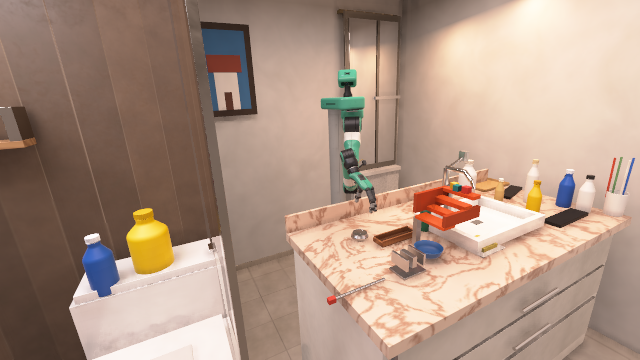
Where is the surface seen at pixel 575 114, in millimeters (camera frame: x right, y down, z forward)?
(1651, -423, 1831)

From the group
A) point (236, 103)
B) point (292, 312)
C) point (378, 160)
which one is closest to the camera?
point (292, 312)

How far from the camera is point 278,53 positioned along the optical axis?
2.479 m

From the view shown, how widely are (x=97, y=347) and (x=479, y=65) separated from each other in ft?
10.093

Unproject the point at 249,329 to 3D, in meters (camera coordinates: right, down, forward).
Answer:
(-0.514, 1.090, 2.066)

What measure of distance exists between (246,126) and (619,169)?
252.1 centimetres

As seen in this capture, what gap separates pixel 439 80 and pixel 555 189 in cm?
133.6

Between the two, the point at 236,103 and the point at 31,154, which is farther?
the point at 236,103

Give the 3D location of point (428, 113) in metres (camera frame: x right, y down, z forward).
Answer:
(1.100, -0.674, 2.874)

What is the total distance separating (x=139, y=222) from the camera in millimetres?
1345

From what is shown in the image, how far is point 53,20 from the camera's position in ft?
4.161

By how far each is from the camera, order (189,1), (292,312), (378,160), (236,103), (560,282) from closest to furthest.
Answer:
(189,1) → (560,282) → (292,312) → (236,103) → (378,160)

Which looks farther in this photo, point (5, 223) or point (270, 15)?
point (270, 15)

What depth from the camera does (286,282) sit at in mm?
2573

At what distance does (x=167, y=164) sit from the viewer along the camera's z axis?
161.3 cm

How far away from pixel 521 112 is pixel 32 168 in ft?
9.860

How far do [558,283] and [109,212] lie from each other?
7.675ft

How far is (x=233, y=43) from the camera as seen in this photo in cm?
224.2

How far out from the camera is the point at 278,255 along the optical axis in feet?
9.689

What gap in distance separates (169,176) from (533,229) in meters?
1.983

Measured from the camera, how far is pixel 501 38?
214.9 cm

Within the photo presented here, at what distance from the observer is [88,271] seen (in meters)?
1.234

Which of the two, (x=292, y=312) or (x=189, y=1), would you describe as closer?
(x=189, y=1)
